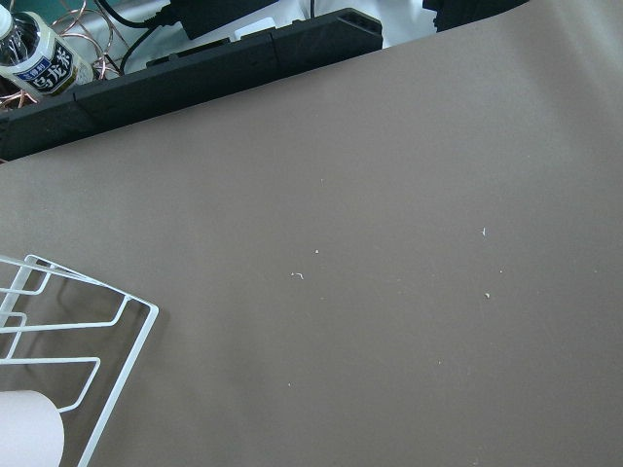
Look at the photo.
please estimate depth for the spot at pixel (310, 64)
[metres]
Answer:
0.445 metres
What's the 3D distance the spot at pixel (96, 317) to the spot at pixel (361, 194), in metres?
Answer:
0.260 metres
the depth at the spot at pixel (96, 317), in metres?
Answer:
0.400 metres
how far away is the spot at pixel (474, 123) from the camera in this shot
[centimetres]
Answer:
42.2 centimetres
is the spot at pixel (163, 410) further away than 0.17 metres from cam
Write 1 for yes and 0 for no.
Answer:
1
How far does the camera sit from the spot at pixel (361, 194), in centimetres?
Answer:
41.2 centimetres
